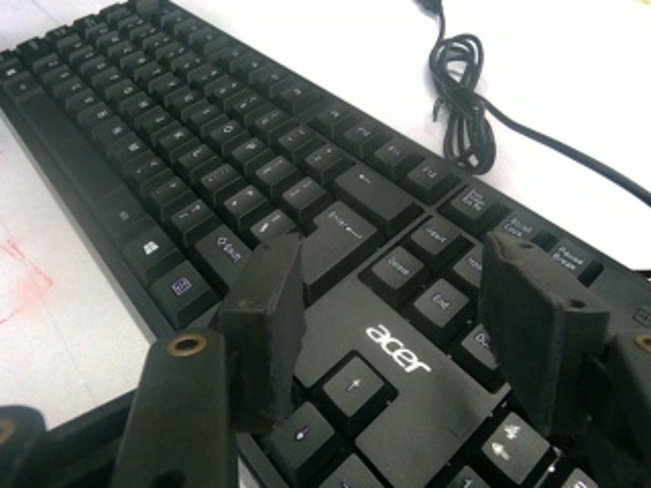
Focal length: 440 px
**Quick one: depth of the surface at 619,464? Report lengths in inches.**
around 2.4 in

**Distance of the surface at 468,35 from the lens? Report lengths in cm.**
around 25.6 cm

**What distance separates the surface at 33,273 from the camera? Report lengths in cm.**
around 19.4 cm

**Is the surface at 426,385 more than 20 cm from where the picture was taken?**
no

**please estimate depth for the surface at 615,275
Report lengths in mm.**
around 138 mm

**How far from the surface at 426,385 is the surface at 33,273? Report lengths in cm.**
around 16.9 cm

